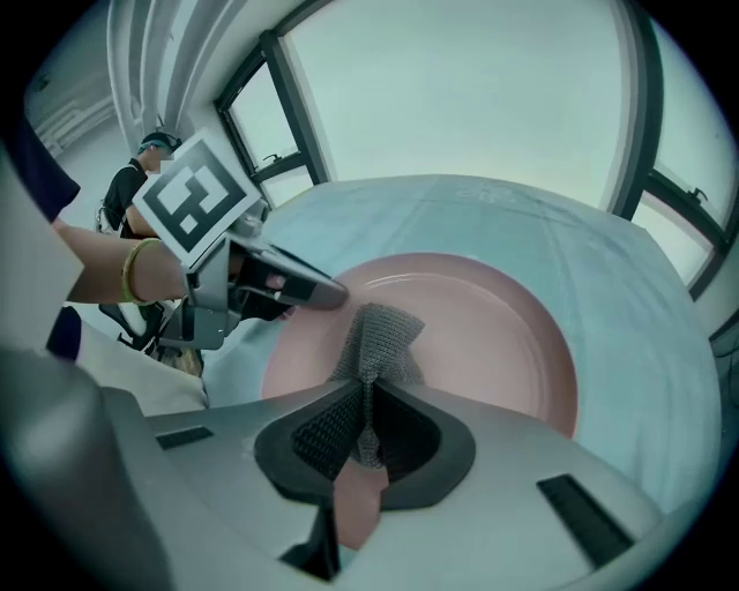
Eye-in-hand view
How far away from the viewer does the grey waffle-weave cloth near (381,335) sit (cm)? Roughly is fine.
Around 11 cm

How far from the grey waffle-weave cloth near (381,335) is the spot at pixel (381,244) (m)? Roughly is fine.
Around 0.21 m

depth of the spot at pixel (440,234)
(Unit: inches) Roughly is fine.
Around 11 in

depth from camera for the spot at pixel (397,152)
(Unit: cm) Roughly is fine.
Around 77 cm

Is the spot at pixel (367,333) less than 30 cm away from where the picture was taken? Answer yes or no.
Yes

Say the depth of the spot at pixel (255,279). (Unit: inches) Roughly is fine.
Around 5 in

